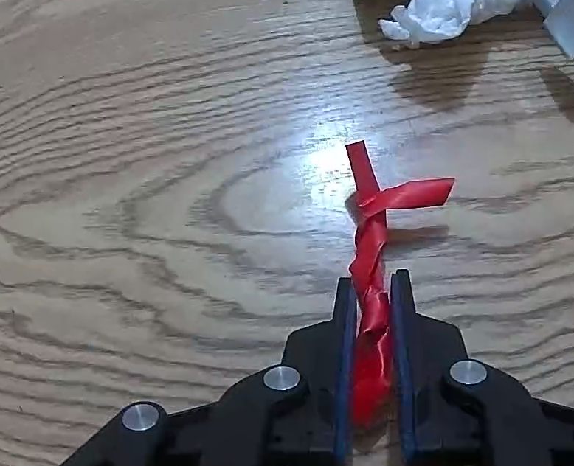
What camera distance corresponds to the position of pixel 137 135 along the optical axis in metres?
0.166

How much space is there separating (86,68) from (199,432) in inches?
6.88

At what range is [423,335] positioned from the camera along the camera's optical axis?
90 mm

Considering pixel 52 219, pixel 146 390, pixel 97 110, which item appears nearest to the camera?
pixel 146 390

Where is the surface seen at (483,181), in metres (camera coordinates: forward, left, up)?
(0.146, -0.068, 0.017)

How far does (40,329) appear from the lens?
0.447 ft

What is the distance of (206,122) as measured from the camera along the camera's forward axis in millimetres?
166

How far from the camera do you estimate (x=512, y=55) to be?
6.69 inches

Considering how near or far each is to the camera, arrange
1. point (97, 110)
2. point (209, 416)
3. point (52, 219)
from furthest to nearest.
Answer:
point (97, 110) → point (52, 219) → point (209, 416)

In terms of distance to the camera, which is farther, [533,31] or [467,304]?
[533,31]

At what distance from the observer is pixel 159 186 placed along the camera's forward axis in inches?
6.12

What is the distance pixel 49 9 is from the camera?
21.5 cm

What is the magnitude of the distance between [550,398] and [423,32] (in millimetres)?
133

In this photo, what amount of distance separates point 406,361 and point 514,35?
0.169 meters

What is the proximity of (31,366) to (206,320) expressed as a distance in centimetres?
6.6

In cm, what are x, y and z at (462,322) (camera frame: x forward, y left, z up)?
(12.6, -5.1, -2.8)

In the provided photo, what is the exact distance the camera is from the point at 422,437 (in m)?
0.066

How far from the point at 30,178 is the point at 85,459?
13.6cm

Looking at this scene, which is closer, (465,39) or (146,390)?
(146,390)

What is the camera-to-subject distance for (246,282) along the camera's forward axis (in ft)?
0.454

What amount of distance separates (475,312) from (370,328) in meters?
0.036

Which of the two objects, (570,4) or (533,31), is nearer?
(570,4)

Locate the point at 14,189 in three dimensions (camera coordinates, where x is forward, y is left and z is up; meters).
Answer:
(0.162, 0.113, 0.014)
